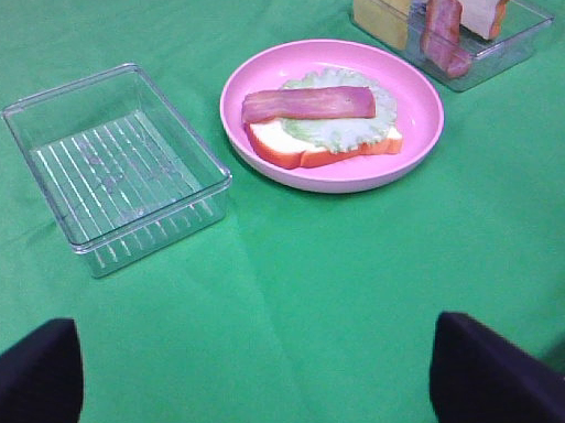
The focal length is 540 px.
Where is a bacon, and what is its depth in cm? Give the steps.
Location: (340, 101)
Edges: (243, 107), (374, 101)
Span in the image = √((374 - 243)² + (107 - 101)²) = 131 px
True span ≈ 12.5 cm
Depth = focal length · true span / span in the image = 540 · 12.5 / 131 = 51.5 cm
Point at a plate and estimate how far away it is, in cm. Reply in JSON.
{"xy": [282, 63], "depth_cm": 58.0}
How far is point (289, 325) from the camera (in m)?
0.401
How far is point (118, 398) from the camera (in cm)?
36.6
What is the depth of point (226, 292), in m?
0.419
